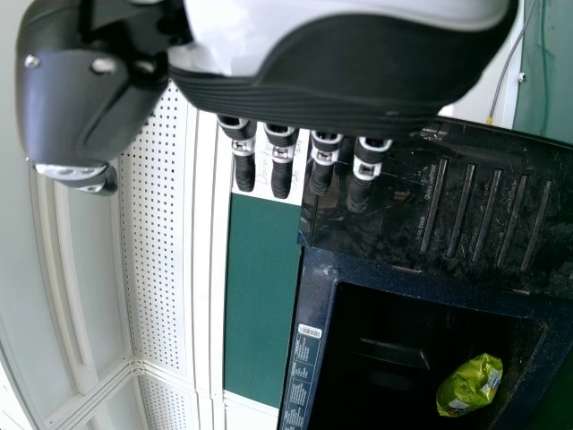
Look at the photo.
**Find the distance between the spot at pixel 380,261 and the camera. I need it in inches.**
Around 8.6in.

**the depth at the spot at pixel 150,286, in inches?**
Around 33.9in.

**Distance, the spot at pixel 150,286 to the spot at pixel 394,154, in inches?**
Around 34.1in.

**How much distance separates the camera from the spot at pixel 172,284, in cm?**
Around 83.7cm.

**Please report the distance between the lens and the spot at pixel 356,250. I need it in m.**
Around 0.222m.

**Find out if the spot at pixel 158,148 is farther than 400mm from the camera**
Yes.

